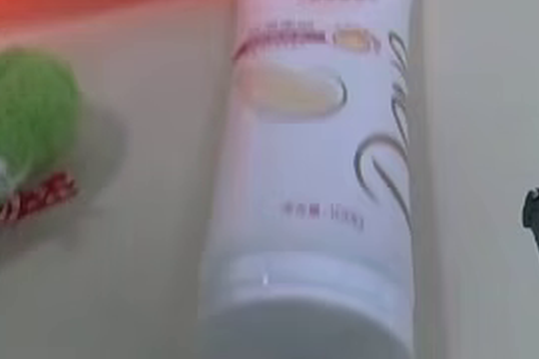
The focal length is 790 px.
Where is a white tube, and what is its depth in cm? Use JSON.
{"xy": [306, 262], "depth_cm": 15.2}
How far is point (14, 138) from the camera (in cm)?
17.9
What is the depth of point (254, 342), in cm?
15.5
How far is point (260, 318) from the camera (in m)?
0.151
